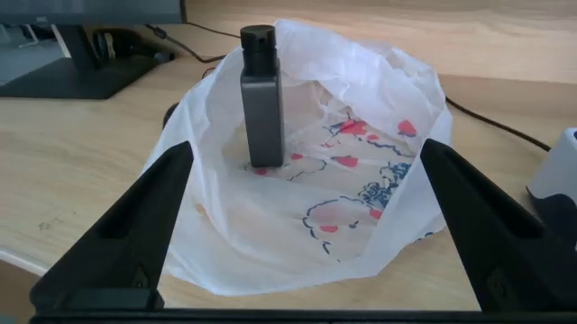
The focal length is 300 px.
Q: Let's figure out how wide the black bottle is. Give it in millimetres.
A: 35 millimeters
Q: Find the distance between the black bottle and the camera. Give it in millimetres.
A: 269 millimeters
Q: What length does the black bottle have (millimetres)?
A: 138 millimeters
